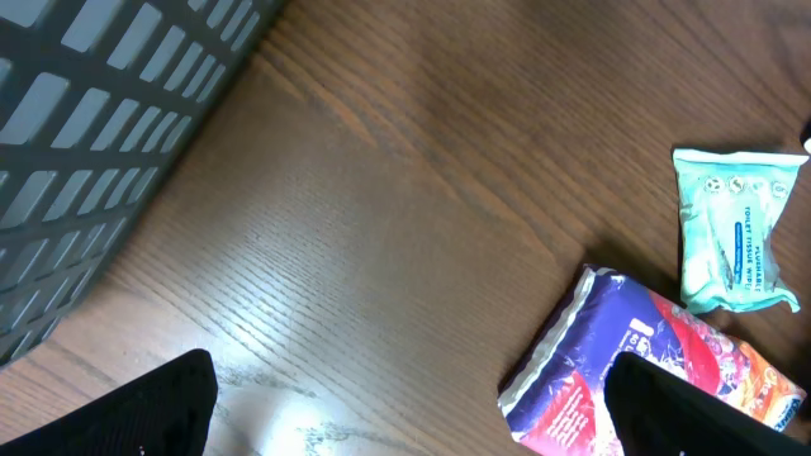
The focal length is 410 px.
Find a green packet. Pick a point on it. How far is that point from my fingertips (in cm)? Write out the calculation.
Where the fingertips would meet: pixel (404, 374), depth ≈ 9.5 cm
Green packet: pixel (736, 185), depth ≈ 29.2 cm
Ahead = object depth - fingertip depth = 29.2 - 9.5 = 19.7 cm
Right of the fingertips ≈ 23.6 cm
Down from the fingertips ≈ -6.5 cm
Total distance = sqrt(ahead^2 + right^2 + down^2) = sqrt(19.7^2 + 23.6^2 + (-6.5)^2) = 31.4 cm
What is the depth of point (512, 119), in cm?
30.5
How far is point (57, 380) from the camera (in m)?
0.30
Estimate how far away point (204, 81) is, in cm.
24.5
